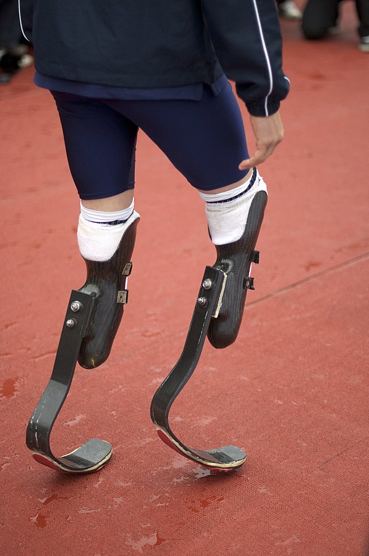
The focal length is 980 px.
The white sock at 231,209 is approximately 0.3 feet in width.
